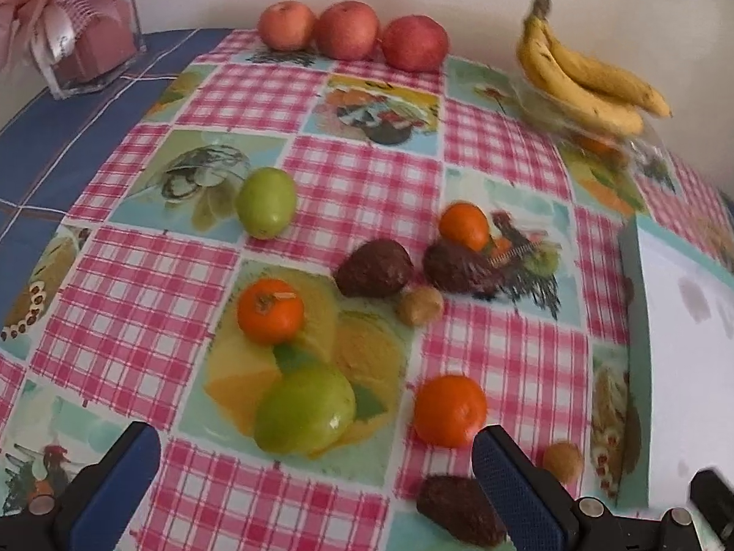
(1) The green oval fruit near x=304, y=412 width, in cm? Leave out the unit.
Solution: 5.2
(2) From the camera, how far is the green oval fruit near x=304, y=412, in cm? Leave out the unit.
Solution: 16.3
